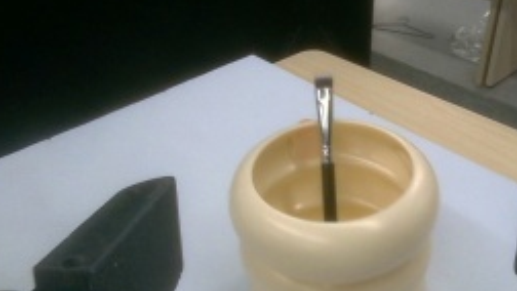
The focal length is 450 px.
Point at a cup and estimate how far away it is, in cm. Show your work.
Location: (335, 271)
Endpoints: (241, 239), (429, 239)
Size in pixels = 429 - 241 = 188 px
True size ≈ 8.7 cm
Distance = focal length * true size / size in pixels = 450 * 8.7 / 188 = 20.8 cm
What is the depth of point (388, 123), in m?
0.420
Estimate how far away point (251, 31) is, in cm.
104.1
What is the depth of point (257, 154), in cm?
22.8
